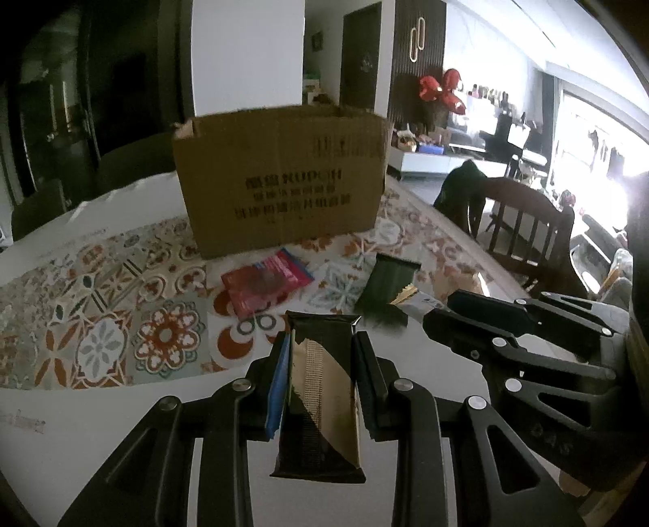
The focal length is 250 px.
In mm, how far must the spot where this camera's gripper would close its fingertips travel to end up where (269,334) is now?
91

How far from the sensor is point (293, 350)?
0.112 meters

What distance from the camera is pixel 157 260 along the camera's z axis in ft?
0.899

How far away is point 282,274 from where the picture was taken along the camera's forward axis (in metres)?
0.232

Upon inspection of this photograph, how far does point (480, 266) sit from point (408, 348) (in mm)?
178

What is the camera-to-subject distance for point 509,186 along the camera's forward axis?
407mm

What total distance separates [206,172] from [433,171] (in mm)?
2537

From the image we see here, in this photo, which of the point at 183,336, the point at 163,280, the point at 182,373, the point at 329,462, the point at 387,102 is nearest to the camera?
the point at 329,462

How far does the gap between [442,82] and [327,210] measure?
2.811 metres

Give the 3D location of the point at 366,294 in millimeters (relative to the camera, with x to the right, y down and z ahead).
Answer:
(43, 18, 235)

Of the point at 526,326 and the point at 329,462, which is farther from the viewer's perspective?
the point at 526,326

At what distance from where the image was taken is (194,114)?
38.43 inches

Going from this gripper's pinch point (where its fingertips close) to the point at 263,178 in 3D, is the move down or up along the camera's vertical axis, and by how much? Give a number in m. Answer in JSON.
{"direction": "up", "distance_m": 0.131}

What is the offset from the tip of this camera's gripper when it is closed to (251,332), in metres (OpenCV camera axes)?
(-0.061, 0.015, 0.077)

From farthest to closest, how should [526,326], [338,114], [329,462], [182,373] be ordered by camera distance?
1. [338,114]
2. [182,373]
3. [526,326]
4. [329,462]

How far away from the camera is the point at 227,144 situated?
0.192m

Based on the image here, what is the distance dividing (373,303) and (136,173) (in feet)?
2.389

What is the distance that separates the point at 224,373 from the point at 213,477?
15.0 cm

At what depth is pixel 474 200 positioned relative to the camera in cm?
44.1

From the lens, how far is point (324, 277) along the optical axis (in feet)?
0.859

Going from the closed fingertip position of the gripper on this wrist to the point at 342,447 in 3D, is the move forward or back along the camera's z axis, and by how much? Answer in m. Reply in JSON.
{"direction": "back", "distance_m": 0.050}

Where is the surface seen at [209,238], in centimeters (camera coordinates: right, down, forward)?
(-12.5, -4.1, 25.6)

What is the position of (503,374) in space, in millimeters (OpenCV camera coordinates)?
(72, 40, 74)

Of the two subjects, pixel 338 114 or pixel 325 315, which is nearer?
pixel 325 315

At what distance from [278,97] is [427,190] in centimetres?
176.4

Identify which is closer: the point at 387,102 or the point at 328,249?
the point at 328,249

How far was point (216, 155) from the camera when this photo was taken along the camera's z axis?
0.195 metres
